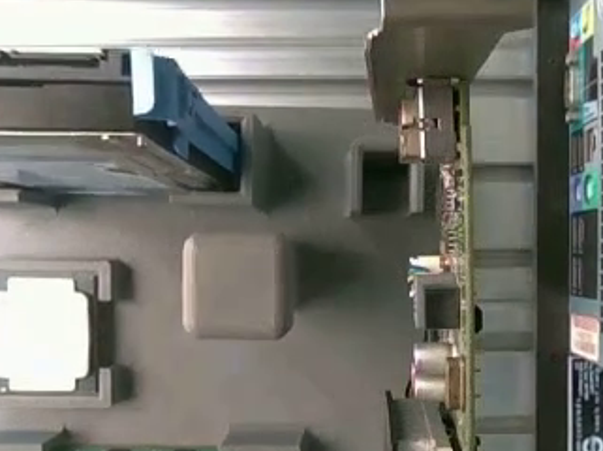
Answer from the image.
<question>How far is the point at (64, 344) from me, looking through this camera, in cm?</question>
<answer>33.4cm.</answer>
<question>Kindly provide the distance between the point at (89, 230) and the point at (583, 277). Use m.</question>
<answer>0.221m.</answer>
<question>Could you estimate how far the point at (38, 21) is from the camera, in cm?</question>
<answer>36.5cm.</answer>
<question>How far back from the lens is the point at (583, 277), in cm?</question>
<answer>30.3cm.</answer>
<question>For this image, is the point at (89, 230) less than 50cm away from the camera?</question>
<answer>Yes.</answer>
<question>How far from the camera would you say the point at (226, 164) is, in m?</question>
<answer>0.296m.</answer>
